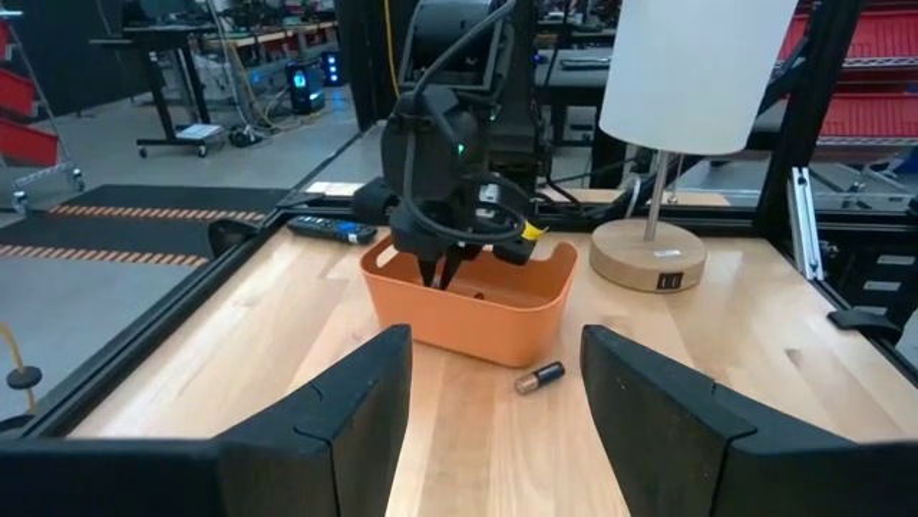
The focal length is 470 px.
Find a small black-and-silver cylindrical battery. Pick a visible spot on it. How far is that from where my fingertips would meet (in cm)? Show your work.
Where the fingertips would meet: at (505, 344), depth ≈ 11.0 cm
Small black-and-silver cylindrical battery: at (550, 372), depth ≈ 41.1 cm
Ahead = object depth - fingertip depth = 41.1 - 11.0 = 30.1 cm
Right of the fingertips ≈ 6.7 cm
Down from the fingertips ≈ 7.8 cm
Straight-line distance = √(ahead² + right² + down²) = √(30.1² + 6.7² + 7.8²) = 31.8 cm
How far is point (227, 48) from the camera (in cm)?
393.0
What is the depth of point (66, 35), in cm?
369.0
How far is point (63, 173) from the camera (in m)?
3.18
